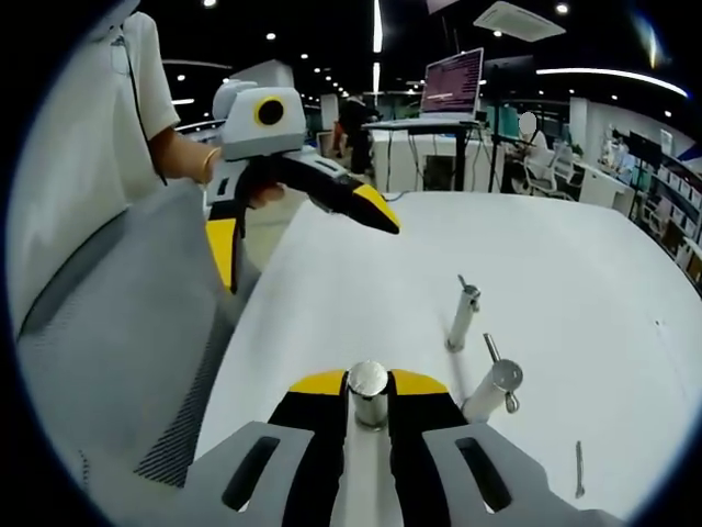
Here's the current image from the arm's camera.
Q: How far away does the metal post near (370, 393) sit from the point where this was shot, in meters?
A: 0.10
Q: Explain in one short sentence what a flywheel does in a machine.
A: It stores rotational energy and helps keep the machine's speed steady.
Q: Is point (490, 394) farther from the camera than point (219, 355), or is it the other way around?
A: point (219, 355)
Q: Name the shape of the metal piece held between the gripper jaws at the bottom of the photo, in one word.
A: Cylinder
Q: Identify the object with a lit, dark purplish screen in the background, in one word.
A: Laptop
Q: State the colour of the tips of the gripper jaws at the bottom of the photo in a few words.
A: Yellow and black
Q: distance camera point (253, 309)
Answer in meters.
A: 0.24
